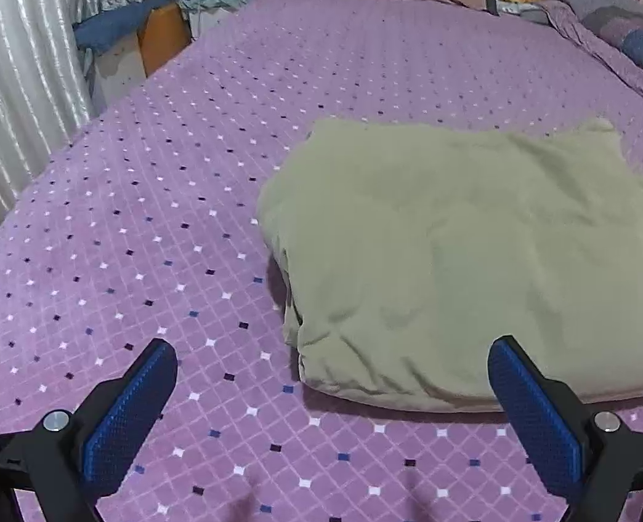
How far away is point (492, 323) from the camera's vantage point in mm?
234

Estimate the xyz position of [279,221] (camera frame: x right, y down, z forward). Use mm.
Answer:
(-30, -28, 270)

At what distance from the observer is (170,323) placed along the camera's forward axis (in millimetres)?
338

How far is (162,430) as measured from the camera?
27.2 cm

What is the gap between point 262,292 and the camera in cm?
36.5

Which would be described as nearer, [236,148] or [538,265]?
[538,265]

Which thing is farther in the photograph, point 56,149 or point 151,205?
point 56,149

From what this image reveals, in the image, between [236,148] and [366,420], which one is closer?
[366,420]

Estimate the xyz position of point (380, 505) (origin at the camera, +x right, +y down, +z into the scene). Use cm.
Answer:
(4.2, 18.0, 23.4)

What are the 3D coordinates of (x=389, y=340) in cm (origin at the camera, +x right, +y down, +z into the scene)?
(4.4, 5.2, 24.5)

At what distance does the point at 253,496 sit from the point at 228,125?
0.510 metres

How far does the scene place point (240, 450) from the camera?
0.871 feet

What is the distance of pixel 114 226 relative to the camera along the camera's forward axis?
0.412 metres

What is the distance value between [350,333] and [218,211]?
0.845ft

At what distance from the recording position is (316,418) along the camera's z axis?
0.285 m

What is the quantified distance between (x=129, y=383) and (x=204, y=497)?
0.211 m

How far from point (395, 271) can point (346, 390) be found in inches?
3.51

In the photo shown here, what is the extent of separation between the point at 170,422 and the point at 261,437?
7.7cm

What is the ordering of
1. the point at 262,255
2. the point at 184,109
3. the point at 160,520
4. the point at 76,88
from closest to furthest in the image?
the point at 160,520 → the point at 262,255 → the point at 184,109 → the point at 76,88

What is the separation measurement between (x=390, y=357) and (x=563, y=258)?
140 millimetres

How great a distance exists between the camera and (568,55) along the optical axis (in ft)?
3.059

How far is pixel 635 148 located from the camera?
1.866ft

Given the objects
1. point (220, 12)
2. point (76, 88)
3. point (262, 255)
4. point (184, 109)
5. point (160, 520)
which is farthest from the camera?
point (220, 12)
